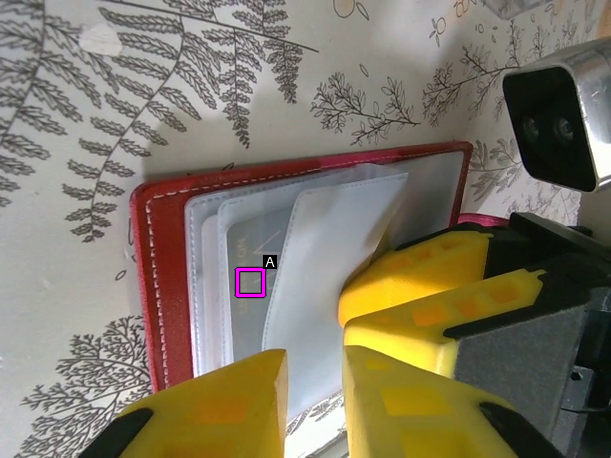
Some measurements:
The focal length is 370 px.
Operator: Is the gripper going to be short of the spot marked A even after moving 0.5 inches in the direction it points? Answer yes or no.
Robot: Yes.
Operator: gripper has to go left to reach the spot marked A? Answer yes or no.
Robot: Yes.
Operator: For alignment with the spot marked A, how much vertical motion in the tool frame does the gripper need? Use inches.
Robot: 0.3 inches up.
